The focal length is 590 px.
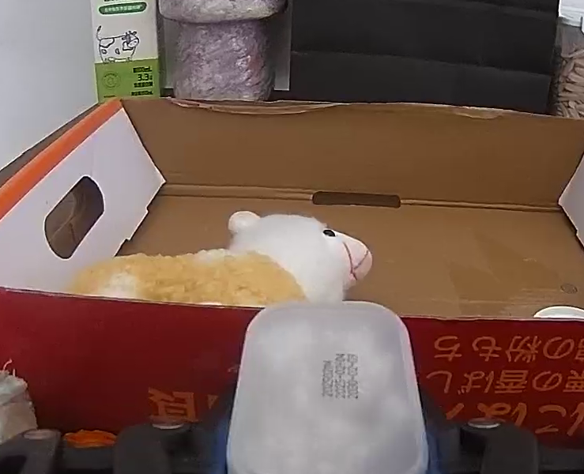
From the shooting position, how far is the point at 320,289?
23.9cm

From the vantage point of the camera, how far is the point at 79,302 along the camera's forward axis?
176 mm

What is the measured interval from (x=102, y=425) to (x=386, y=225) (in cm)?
22.5

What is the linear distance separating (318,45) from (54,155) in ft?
1.10

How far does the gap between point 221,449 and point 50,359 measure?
0.11 metres

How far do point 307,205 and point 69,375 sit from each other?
235 millimetres

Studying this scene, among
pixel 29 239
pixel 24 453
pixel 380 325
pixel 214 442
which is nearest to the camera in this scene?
pixel 24 453

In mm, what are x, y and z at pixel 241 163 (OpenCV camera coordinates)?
(-34, -50, 398)

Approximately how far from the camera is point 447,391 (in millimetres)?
183

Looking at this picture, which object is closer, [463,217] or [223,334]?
[223,334]

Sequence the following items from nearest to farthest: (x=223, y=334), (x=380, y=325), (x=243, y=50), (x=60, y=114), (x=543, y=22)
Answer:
(x=380, y=325) → (x=223, y=334) → (x=543, y=22) → (x=243, y=50) → (x=60, y=114)

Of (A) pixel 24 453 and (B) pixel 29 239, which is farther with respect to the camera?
(B) pixel 29 239

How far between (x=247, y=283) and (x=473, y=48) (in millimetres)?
418

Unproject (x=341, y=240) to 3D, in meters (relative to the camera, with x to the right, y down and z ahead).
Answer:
(0.023, 0.002, 0.270)

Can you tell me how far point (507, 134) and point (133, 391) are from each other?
290 millimetres

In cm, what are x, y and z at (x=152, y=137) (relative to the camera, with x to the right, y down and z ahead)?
(-9.6, -6.8, 39.4)

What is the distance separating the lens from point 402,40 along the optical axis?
540 mm

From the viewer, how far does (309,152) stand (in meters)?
0.39

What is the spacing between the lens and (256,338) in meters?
0.14

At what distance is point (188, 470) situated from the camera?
100 millimetres

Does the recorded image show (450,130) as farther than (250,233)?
Yes

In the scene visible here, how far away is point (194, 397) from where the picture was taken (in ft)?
0.63

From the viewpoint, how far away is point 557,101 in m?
0.55
